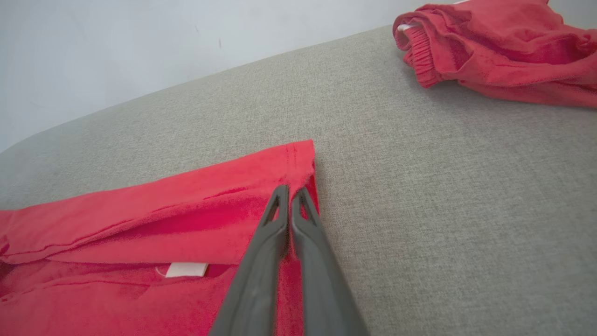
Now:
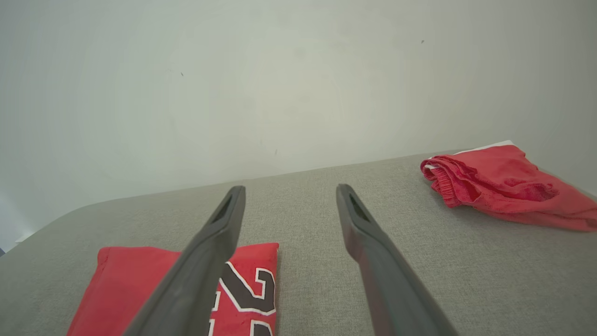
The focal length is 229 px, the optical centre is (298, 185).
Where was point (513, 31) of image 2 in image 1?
out of view
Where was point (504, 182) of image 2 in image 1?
[515, 34]
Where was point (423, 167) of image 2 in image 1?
[396, 30]
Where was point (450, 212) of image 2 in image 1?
[425, 94]
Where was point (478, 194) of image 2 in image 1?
[469, 56]
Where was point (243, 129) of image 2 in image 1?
[165, 12]
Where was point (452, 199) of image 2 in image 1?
[429, 71]
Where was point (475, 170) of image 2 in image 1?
[468, 15]
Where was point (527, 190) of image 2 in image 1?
[547, 48]
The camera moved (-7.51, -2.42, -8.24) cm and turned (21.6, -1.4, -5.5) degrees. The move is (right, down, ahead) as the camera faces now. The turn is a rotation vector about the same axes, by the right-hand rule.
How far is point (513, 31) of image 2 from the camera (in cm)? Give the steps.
Same point in image 1: out of view, so can't triangulate
Depth by eye ≈ 47.6 cm
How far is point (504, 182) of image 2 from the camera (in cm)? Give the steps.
Same point in image 1: (515, 34)
Lens distortion: too large to triangulate
Depth by eye ≈ 25.0 cm
